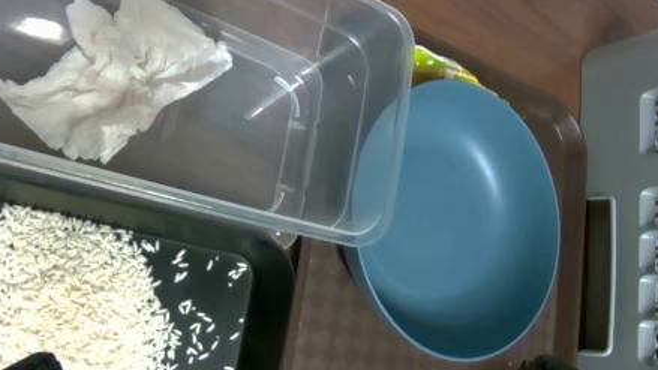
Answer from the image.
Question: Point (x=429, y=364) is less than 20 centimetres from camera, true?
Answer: nope

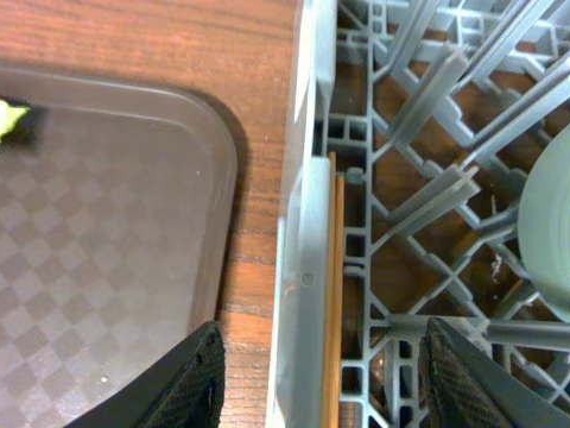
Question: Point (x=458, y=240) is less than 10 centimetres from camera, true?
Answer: nope

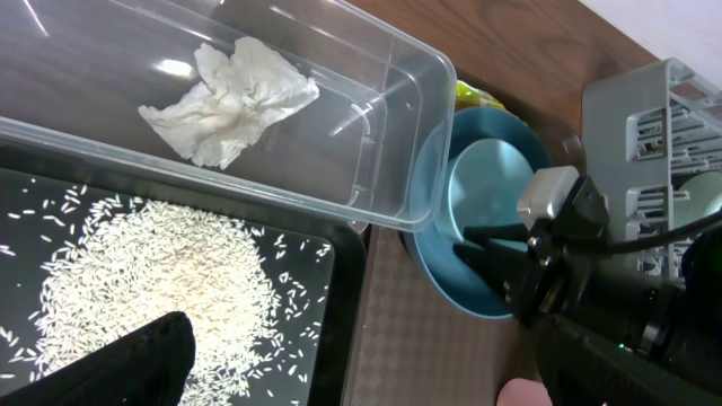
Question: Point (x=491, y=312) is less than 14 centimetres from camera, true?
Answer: nope

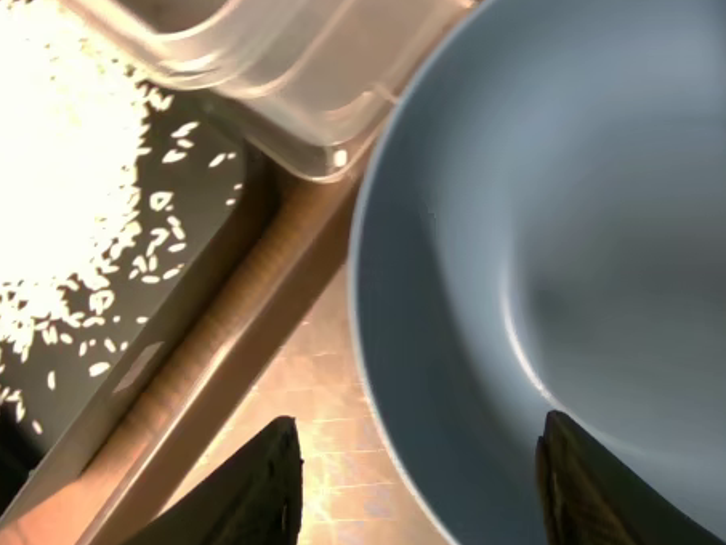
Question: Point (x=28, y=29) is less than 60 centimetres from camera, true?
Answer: yep

